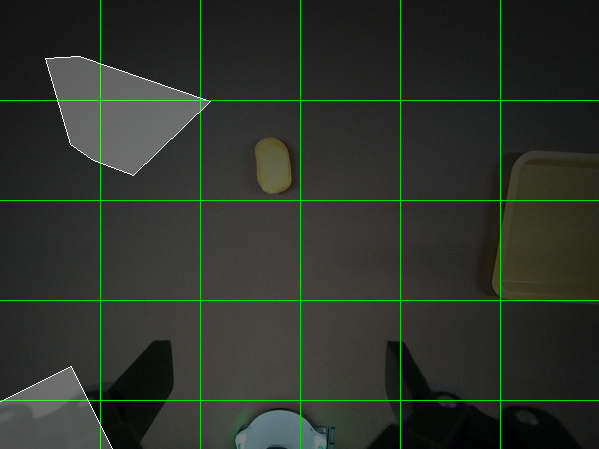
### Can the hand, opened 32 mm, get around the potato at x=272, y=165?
no

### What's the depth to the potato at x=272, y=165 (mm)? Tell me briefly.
The potato at x=272, y=165 has a depth from the camera of 569 mm.

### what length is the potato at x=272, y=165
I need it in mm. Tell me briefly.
In real life, the potato at x=272, y=165 is about 89 mm long.

